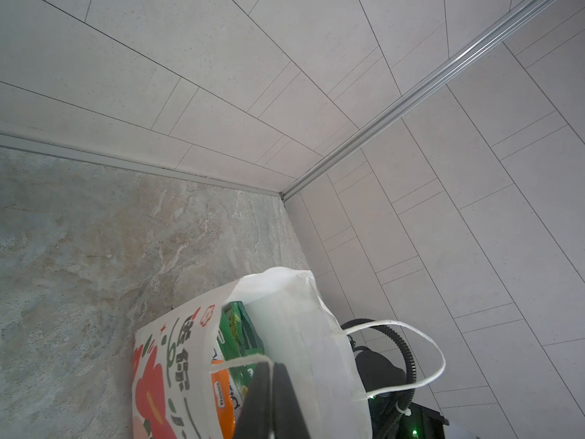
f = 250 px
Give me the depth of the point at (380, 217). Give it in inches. 32.5 inches
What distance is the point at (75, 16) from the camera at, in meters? 0.284 meters
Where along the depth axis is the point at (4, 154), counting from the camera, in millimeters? 309 millimeters
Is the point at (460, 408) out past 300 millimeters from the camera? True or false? true
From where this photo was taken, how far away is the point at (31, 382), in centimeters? 23.4 centimeters
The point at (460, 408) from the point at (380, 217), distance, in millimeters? 528 millimeters
